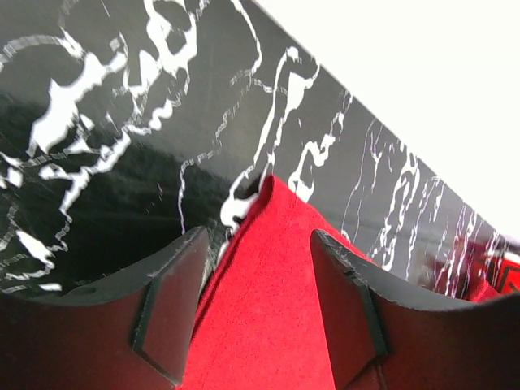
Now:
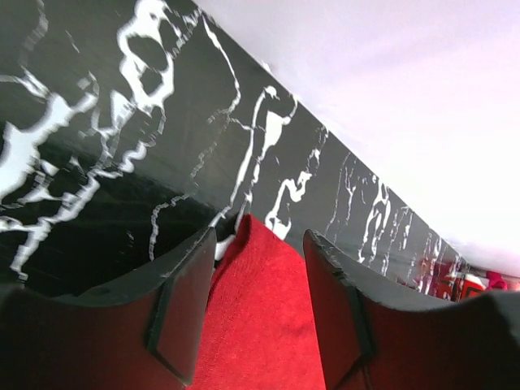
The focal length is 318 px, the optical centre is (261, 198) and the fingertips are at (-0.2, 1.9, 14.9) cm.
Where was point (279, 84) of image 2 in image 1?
[300, 47]
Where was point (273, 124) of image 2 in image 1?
[295, 88]
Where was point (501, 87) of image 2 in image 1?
out of view
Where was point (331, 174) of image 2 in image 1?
[356, 140]
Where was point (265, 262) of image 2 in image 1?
[289, 222]
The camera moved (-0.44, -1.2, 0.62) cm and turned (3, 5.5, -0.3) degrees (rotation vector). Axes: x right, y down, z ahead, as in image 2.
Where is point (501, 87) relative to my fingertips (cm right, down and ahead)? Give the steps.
Match in image 1: out of view, so can't triangulate
Depth by eye ≈ 12.9 cm
Right of the camera ≈ 9.9 cm
Down from the camera ≈ -4.6 cm
From the fingertips = (right, down, depth) - fingertips = (9.9, -4.6, 12.9) - (-0.2, 1.9, 14.9) = (10.1, -6.5, -2.0) cm
Between the fingers? no
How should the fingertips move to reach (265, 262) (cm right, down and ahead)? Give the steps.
Match in image 1: (289, 222)
Lens distortion: small
Corrected for the turn = (289, 222) rotated by (-3, -5.5, 0.3) degrees = (258, 239)
Disparity in y = 239 - 262 = -23 px
Pixels from centre = 239 - 198 = 41 px
Depth = (focal length · move down - pixels from centre · move ahead) / disparity = (318 · (-1.2) - 41 · 0.62) / (-23) = (-381.6 - 25.42) / (-23) = -407.02 / (-23) = 17.7 cm
Right of the camera = (x - centre x) · depth / focal length = (265 - 261) · 17.7 / 318 = 0.2 cm
Down from the camera = (y - centre y) · depth / focal length = (262 - 198) · 17.7 / 318 = 3.6 cm
From the fingertips = (right, down, depth) - fingertips = (0.2, 3.6, 17.7) - (-0.2, 1.9, 14.9) = (0.4, 1.7, 2.8) cm
Between the fingers? no
